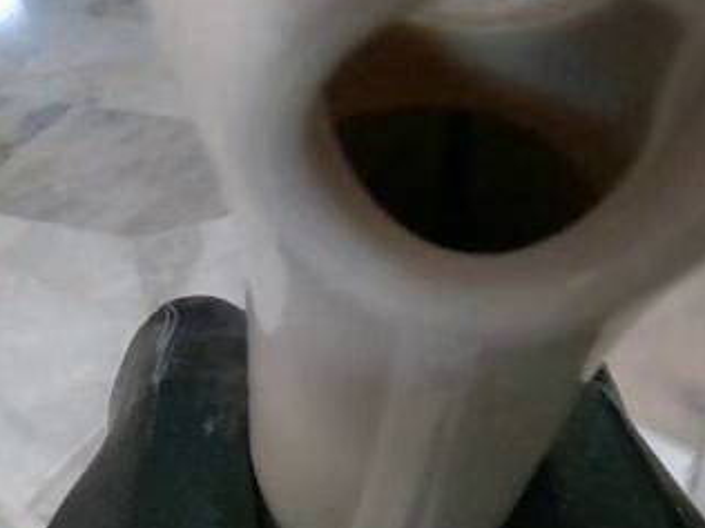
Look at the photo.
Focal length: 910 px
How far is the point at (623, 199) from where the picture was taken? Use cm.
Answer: 6.5
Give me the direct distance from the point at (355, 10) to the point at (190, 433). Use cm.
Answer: 3.4
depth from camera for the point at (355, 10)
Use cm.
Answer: 5.8
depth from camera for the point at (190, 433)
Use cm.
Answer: 7.0
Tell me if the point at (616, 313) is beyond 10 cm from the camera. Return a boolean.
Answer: False
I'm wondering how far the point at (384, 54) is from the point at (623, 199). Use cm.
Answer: 1.9
